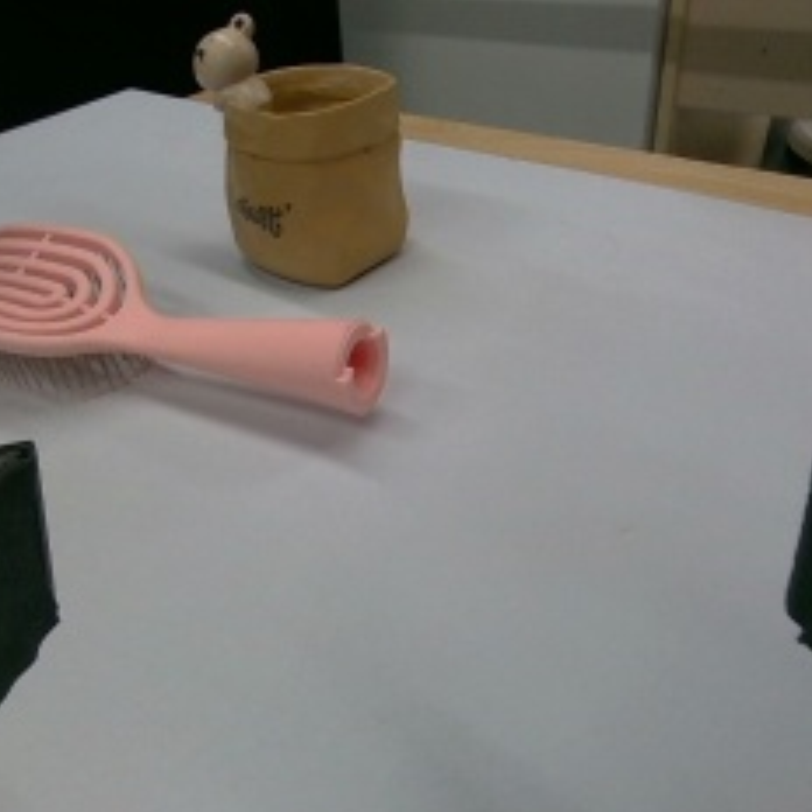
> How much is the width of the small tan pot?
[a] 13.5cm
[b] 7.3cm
[b] 7.3cm
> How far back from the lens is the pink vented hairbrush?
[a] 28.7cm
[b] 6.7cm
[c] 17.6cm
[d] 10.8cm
[a] 28.7cm
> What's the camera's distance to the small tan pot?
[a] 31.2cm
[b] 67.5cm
[a] 31.2cm
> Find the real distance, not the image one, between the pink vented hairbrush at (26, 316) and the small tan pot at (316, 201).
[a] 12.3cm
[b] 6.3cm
[a] 12.3cm
